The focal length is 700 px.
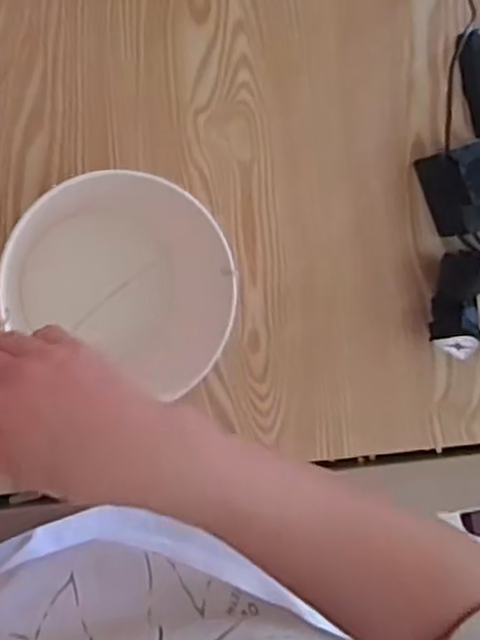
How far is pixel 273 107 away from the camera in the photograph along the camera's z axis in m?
0.637

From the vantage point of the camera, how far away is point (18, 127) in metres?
0.568

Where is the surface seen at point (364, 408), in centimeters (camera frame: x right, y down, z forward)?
(10.6, 7.2, 68.6)

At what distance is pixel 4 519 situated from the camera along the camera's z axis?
0.647 metres

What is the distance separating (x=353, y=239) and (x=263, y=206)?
3.51 inches

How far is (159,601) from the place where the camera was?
0.438 meters

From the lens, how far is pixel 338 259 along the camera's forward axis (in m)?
0.668

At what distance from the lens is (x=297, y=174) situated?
0.649 meters

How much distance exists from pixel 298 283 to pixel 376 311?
79 millimetres

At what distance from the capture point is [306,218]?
2.150 feet

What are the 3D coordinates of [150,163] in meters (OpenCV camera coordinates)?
(-0.079, -0.141, 0.610)

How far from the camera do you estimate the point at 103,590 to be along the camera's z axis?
0.445 m

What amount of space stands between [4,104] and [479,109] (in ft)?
1.460

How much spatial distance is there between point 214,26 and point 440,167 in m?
0.238

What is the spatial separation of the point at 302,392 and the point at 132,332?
163mm

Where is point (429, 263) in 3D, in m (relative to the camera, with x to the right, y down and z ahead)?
(0.171, -0.059, 0.698)

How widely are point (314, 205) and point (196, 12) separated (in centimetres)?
20.7

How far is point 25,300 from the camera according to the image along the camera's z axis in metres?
0.579
